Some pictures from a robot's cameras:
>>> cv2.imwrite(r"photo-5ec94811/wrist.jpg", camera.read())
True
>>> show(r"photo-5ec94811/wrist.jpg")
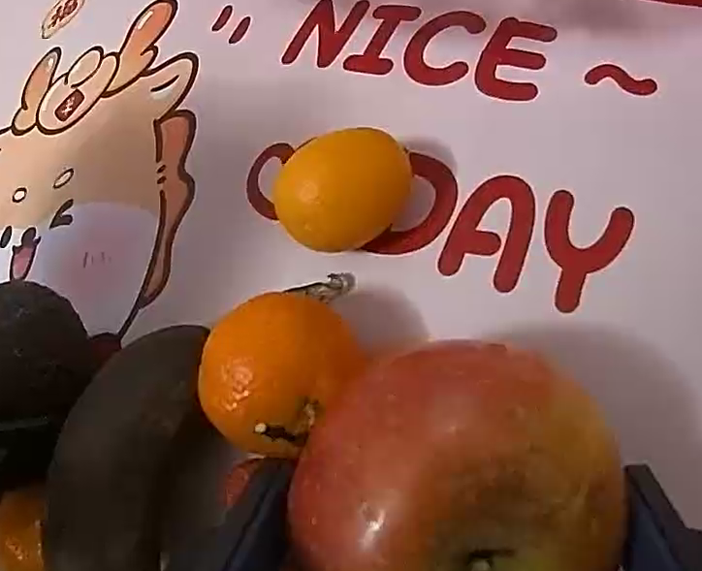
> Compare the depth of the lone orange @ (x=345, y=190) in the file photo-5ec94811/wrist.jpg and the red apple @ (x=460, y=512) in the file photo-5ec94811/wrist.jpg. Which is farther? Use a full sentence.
Comparing how far the lone orange @ (x=345, y=190) in the file photo-5ec94811/wrist.jpg and the red apple @ (x=460, y=512) in the file photo-5ec94811/wrist.jpg are from the camera, the farther is the lone orange.
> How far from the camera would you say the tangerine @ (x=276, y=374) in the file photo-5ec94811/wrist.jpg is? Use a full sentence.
The estimated depth of the tangerine @ (x=276, y=374) in the file photo-5ec94811/wrist.jpg from the camera is 125 millimeters.
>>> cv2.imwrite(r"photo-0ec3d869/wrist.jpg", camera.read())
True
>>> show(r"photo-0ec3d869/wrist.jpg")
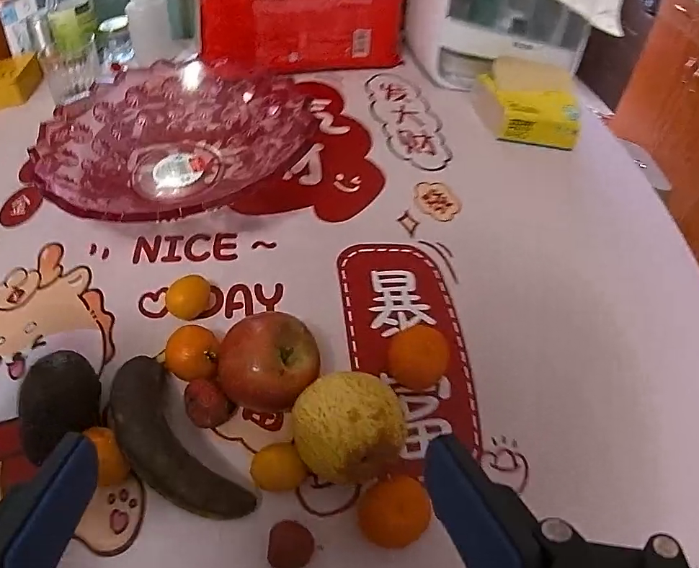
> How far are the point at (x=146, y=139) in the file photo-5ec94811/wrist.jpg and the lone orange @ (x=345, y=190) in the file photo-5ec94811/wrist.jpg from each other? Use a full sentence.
The actual distance between the point at (x=146, y=139) in the file photo-5ec94811/wrist.jpg and the lone orange @ (x=345, y=190) in the file photo-5ec94811/wrist.jpg is close to 109 millimeters.
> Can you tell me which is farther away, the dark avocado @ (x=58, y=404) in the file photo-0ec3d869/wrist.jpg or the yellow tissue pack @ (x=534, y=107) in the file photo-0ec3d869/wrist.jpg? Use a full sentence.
Given the dark avocado @ (x=58, y=404) in the file photo-0ec3d869/wrist.jpg and the yellow tissue pack @ (x=534, y=107) in the file photo-0ec3d869/wrist.jpg, the farther one from the lens is the yellow tissue pack.
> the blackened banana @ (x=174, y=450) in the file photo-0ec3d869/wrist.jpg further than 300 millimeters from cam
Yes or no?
No.
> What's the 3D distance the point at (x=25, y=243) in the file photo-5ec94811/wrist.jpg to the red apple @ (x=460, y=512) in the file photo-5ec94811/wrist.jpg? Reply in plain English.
Straight-line distance, the point at (x=25, y=243) in the file photo-5ec94811/wrist.jpg to the red apple @ (x=460, y=512) in the file photo-5ec94811/wrist.jpg: 217 millimeters.
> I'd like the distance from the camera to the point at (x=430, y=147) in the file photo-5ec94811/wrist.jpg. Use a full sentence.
From the lens, the point at (x=430, y=147) in the file photo-5ec94811/wrist.jpg is about 167 millimeters away.
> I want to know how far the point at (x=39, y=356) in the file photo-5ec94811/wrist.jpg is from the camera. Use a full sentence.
In camera coordinates, the point at (x=39, y=356) in the file photo-5ec94811/wrist.jpg has a depth of 152 millimeters.
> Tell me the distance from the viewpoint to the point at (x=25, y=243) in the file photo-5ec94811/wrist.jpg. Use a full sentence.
From the lens, the point at (x=25, y=243) in the file photo-5ec94811/wrist.jpg is about 225 millimeters away.
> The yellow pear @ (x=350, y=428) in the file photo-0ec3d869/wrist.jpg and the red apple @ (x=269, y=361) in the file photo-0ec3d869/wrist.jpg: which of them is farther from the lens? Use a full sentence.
Ranking the yellow pear @ (x=350, y=428) in the file photo-0ec3d869/wrist.jpg and the red apple @ (x=269, y=361) in the file photo-0ec3d869/wrist.jpg by depth, the farther comes out as the red apple.
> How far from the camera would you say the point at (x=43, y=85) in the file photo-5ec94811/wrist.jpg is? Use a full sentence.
Along the camera's viewing axis, the point at (x=43, y=85) in the file photo-5ec94811/wrist.jpg is 261 millimeters out.
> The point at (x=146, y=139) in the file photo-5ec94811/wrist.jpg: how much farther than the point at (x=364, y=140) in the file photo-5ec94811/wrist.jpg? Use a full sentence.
Taking the point at (x=364, y=140) in the file photo-5ec94811/wrist.jpg as the reference, the point at (x=146, y=139) in the file photo-5ec94811/wrist.jpg is farther away by 66 millimeters.
